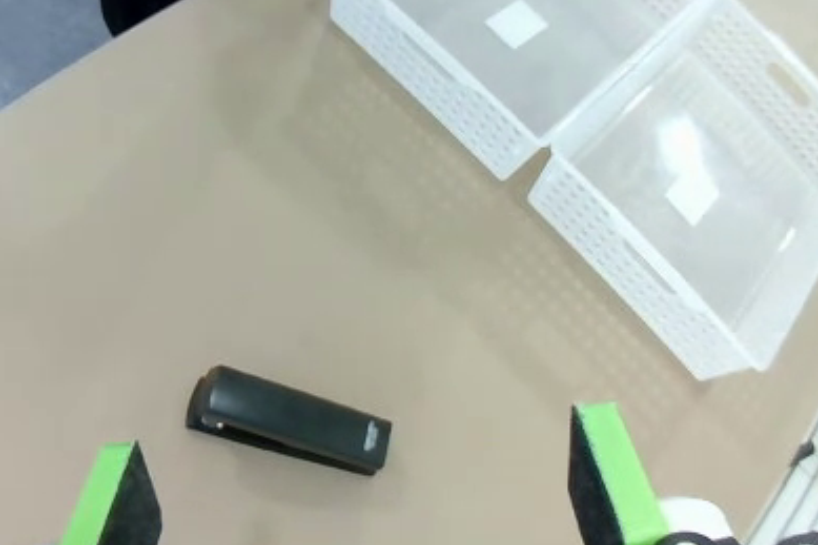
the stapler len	0.117m.
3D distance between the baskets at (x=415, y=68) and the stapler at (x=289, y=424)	0.277m.
